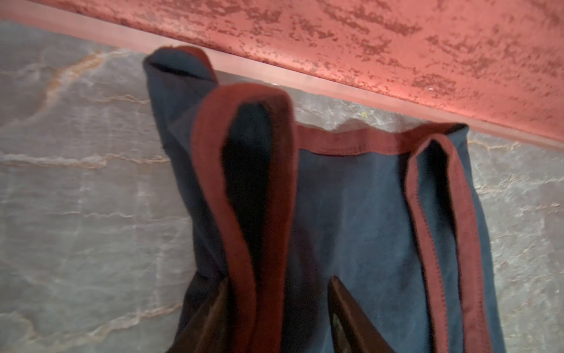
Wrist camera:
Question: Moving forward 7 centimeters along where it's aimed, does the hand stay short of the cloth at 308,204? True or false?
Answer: False

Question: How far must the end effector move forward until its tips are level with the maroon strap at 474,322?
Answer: 17 millimeters

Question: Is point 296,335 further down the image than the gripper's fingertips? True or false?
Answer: True

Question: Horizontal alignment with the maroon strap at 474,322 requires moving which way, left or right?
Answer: Right

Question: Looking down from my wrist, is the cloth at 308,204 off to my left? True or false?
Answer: False

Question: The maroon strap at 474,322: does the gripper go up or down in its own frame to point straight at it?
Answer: Down

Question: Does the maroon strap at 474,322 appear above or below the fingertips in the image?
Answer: Below

